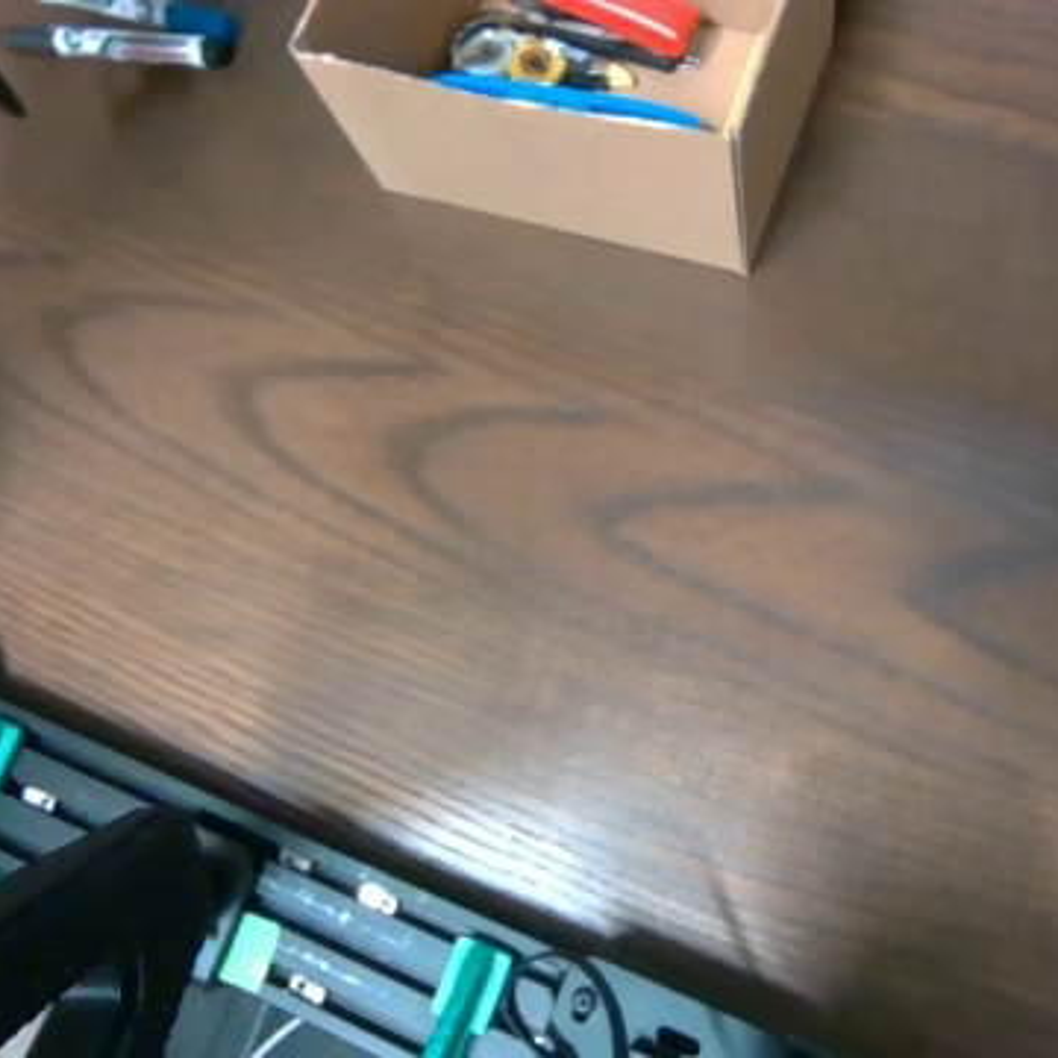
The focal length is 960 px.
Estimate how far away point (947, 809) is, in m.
0.360
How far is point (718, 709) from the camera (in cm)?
38.3
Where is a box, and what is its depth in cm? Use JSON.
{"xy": [662, 189], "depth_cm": 38.7}
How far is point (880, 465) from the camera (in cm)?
40.1
